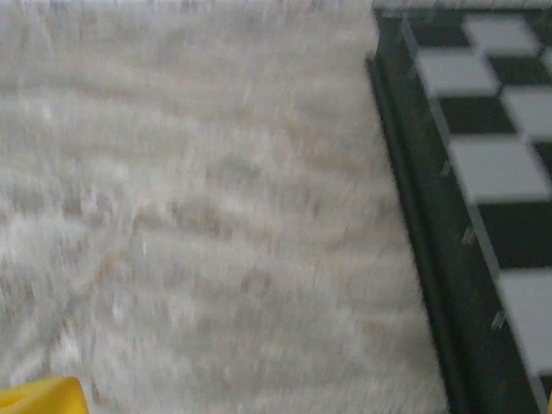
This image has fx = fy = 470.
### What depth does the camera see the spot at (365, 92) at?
About 32.5 centimetres

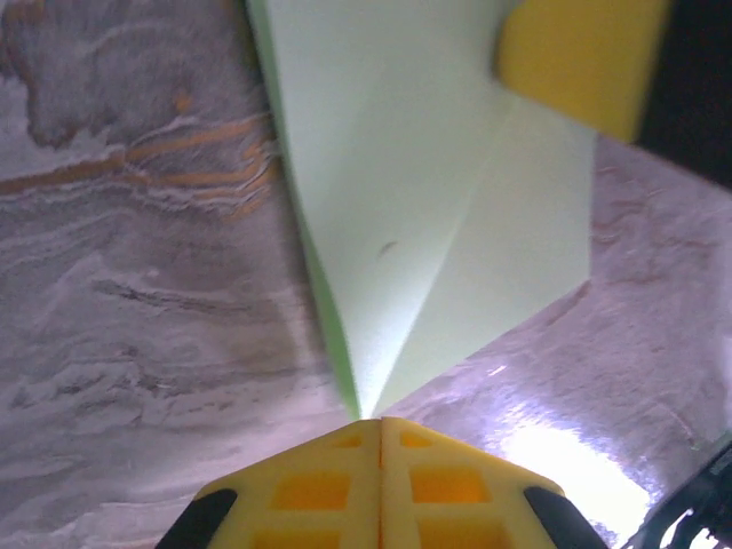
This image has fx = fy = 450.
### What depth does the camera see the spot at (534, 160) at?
About 12.1 centimetres

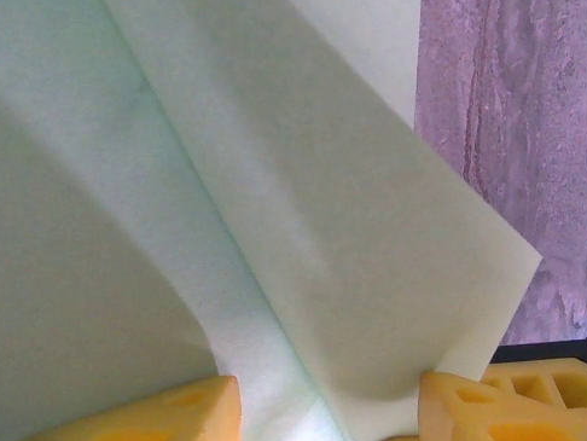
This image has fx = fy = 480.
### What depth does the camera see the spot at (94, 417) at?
About 7.4 centimetres

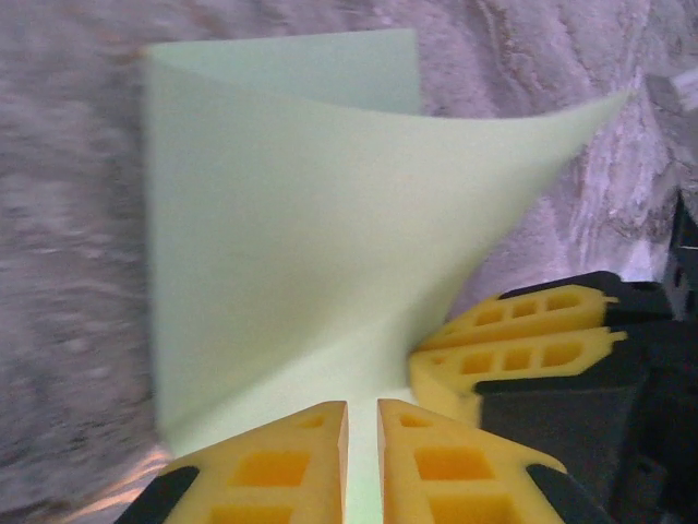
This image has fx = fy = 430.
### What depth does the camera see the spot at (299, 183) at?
About 10.4 centimetres

